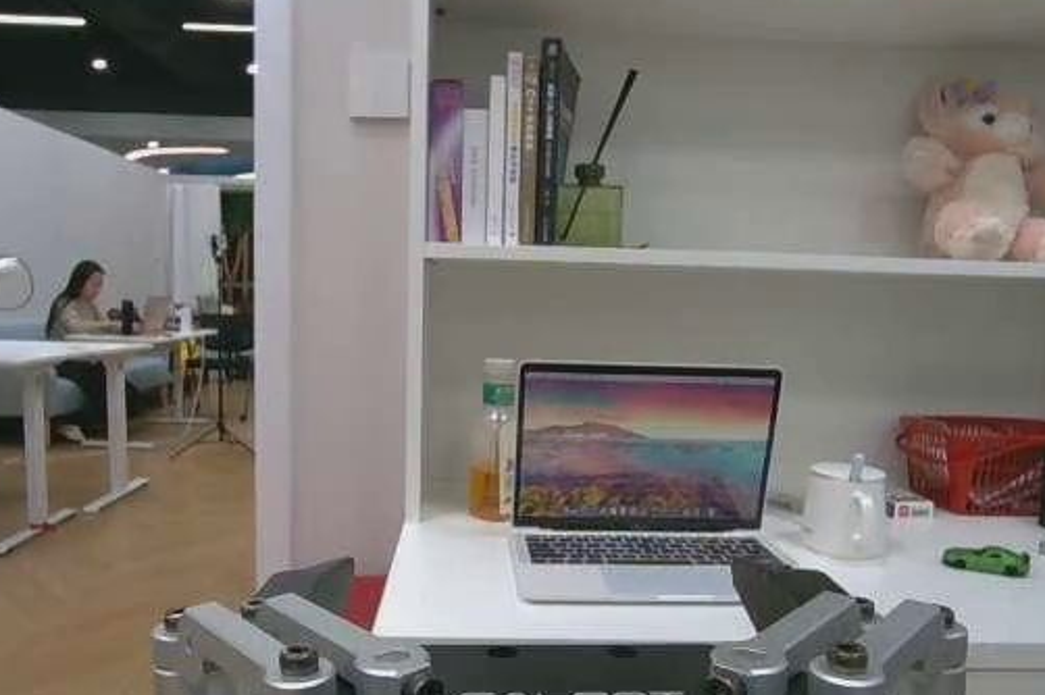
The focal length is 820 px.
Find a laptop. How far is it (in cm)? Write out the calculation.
Position in the image: (640, 462)
Edges: (515, 482), (765, 482)
Span in the image = 765 − 515 = 250 px
Actual span ≈ 29.5 cm
Distance from the camera = focal length × actual span ÷ span in the image = 820 × 29.5 ÷ 250 = 96.8 cm
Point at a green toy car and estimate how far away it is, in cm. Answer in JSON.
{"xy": [979, 560], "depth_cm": 88.6}
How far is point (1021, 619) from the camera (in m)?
0.758
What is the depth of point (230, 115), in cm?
667.6
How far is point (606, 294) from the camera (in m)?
1.234
